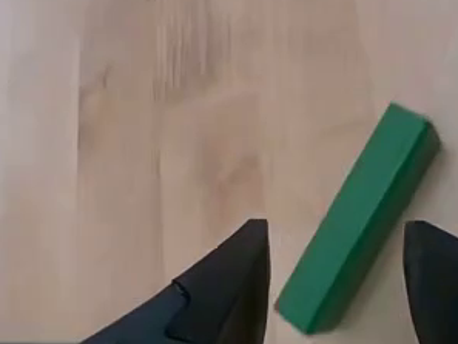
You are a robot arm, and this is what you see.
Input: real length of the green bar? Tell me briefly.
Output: It measures roughly 7.4 cm.
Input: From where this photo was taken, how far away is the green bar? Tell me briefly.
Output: 15.0 cm or so.
